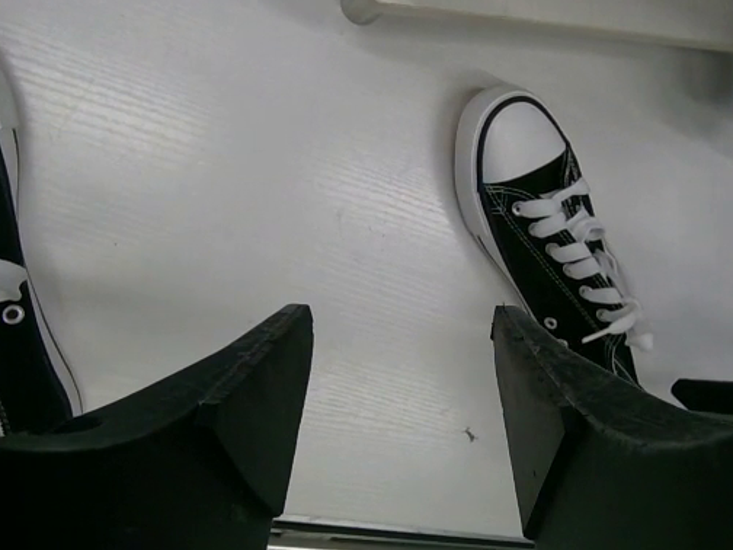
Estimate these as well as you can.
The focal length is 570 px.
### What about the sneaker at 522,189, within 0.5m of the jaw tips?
Yes.

